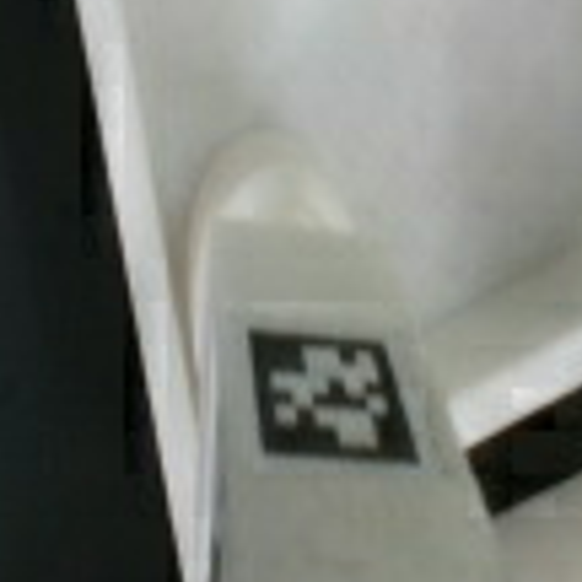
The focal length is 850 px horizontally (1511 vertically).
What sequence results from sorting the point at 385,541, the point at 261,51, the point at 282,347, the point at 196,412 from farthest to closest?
1. the point at 261,51
2. the point at 196,412
3. the point at 282,347
4. the point at 385,541

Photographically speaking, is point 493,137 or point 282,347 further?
point 493,137

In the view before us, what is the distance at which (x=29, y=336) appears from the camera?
17.9cm

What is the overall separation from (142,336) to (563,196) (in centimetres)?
9.9

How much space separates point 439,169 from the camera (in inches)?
7.31

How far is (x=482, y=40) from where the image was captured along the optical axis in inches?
7.23

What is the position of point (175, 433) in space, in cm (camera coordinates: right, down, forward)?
(-2.1, 1.5, 15.4)

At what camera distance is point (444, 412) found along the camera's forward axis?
111 mm

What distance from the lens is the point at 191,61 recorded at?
17.3cm

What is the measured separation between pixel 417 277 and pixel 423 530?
3.81 inches

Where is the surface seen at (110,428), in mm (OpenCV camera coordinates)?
(-39, 17, 184)

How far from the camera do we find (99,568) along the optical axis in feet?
0.618

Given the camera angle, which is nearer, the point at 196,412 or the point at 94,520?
the point at 196,412

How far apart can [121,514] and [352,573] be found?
0.361ft

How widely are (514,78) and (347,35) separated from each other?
38 millimetres

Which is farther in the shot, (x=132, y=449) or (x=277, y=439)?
(x=132, y=449)

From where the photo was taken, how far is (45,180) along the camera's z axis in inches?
6.88

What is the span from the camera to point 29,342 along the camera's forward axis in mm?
179

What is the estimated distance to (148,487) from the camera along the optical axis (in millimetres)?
188

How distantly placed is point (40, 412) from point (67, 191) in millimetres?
28

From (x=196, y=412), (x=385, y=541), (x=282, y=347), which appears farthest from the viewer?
(x=196, y=412)

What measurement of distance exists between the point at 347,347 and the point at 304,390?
0.011 m

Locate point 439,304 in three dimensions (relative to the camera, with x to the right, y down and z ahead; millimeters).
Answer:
(33, 2, 190)
